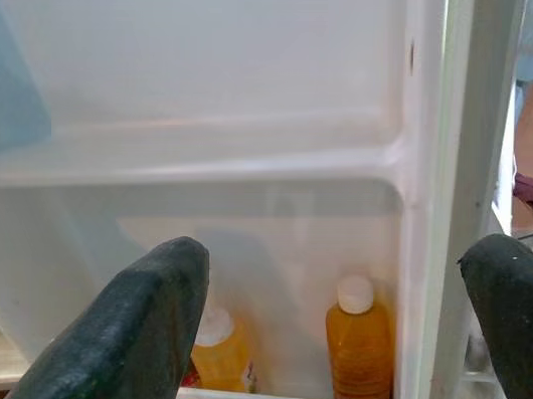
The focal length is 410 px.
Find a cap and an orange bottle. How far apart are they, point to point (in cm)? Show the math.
Cap: at (354, 287), depth ~ 33.7 cm
Orange bottle: at (359, 337), depth ~ 34.6 cm
Difference in the image plane ~ 4.3 cm
Depth difference = 34.6 - 33.7 = 0.9 cm
Distance = sqrt(difference in the image plane**2 + depth difference**2) = sqrt(4.3**2 + 0.9**2) = 4.4 cm
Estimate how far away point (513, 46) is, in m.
0.239
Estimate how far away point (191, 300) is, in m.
0.088
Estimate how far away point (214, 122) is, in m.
0.272
